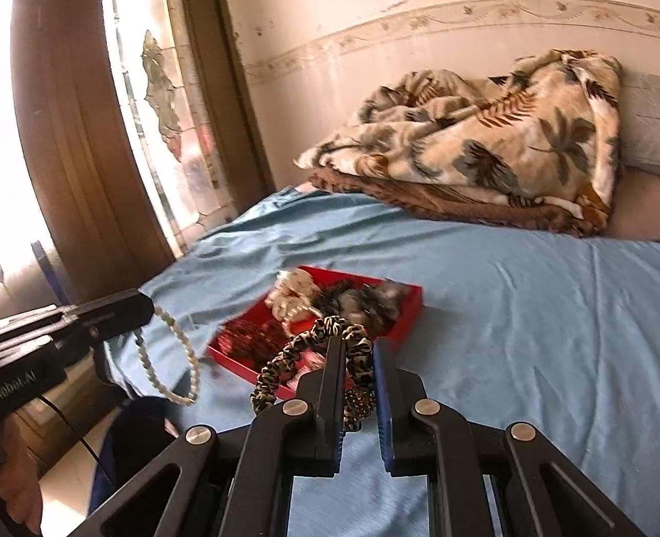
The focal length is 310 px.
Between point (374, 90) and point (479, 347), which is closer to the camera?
point (479, 347)

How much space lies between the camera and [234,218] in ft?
4.40

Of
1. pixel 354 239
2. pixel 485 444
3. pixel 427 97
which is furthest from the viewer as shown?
pixel 427 97

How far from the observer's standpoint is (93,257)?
0.86m

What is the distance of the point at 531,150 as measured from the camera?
0.48 meters

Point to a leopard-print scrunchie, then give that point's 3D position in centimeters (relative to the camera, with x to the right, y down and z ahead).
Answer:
(278, 363), at (-2.4, 4.3, 13.6)

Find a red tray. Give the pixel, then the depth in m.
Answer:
(407, 315), 0.403 m

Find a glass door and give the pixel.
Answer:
(156, 91)

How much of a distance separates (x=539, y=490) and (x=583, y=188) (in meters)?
0.68

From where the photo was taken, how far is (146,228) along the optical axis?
101.6cm

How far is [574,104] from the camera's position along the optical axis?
16.37 inches

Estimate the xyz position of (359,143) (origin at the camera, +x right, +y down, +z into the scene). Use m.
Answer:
(0.079, -0.353, 0.830)

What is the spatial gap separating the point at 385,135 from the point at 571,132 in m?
0.47

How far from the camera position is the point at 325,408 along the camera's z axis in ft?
0.26

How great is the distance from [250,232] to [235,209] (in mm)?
547

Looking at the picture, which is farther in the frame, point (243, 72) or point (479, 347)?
point (243, 72)

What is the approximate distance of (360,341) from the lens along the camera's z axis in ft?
0.41

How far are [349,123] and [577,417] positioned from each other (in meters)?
1.01

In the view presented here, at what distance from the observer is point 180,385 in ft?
1.30

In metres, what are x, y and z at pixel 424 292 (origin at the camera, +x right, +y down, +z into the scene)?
(0.151, 0.039, 0.482)
